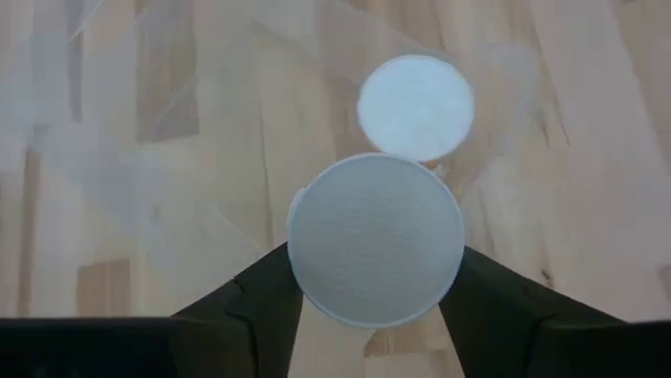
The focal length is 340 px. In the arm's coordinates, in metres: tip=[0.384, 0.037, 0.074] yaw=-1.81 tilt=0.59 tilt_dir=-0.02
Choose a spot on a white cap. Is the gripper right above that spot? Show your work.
White cap: at (375, 224)
Spot straight below the gripper: (369, 248)
Offset right in the image ~ 0.003 m
Offset up in the image ~ 0.005 m
Image right, in the arm's axes = (cos(yaw), sin(yaw)) = (cos(-1.81), sin(-1.81)) = (-0.237, -0.972)
Image up, in the arm's axes = (-sin(yaw), cos(yaw)) = (0.972, -0.237)
Move = offset right * image right + offset up * image up = 0.003 * (-0.237, -0.972) + 0.005 * (0.972, -0.237) = (0.004, -0.004) m
Target = tip + move = (0.384, 0.037) + (0.004, -0.004) = (0.388, 0.033) m
Length of the move = sqrt(0.004**2 + (-0.004)**2) = 0.006 m
Lined up (within 0.02 m)? 0.006 < 0.02, so yes
